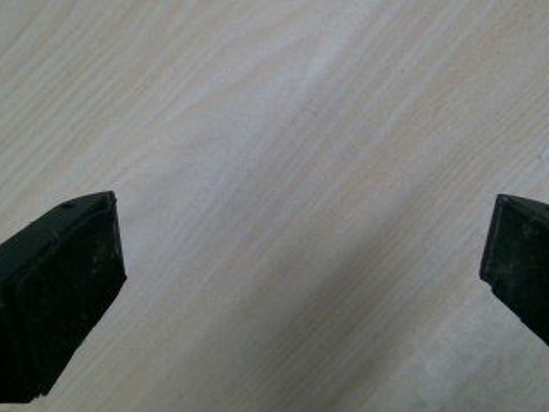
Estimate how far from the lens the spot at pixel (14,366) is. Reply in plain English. 6.0 cm from the camera.
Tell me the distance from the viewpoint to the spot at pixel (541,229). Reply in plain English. Approximately 7.7 cm.
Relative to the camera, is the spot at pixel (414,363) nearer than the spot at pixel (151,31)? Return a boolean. true
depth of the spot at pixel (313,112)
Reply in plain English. The spot at pixel (313,112) sits about 15.5 cm away.
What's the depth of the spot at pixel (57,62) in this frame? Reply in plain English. I'd say 17.7 cm.
